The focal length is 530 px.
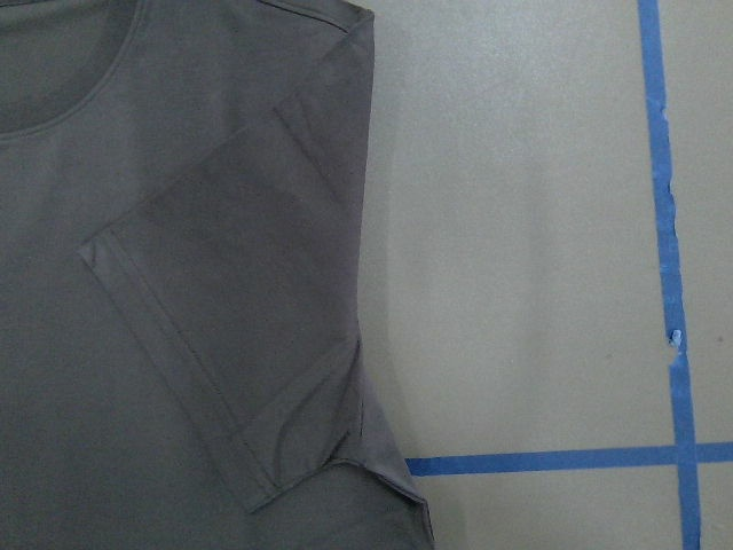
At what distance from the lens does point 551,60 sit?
0.914ft

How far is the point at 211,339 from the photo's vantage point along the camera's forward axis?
0.292 metres

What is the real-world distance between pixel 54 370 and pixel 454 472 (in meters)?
0.231

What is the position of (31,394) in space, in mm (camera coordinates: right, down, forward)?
(-193, 70, 302)

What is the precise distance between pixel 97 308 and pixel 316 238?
131 mm

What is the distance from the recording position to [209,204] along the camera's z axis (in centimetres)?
29.6

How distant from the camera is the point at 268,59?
294 mm

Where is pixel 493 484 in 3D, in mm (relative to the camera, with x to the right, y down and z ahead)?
(65, 110, 277)

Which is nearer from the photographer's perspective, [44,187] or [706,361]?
[706,361]

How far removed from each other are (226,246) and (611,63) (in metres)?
0.226

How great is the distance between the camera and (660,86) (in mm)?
272

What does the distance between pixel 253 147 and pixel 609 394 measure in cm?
23.1

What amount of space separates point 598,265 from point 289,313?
0.165 m

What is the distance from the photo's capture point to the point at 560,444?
274mm

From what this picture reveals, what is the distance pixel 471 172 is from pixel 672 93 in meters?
0.109

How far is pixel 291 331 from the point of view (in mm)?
287

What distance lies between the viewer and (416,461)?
0.283 metres

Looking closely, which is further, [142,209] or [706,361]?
[142,209]

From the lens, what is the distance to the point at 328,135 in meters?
0.290

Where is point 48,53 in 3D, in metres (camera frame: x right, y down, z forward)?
(-0.187, -0.129, 0.309)

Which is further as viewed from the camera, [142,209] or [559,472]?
[142,209]
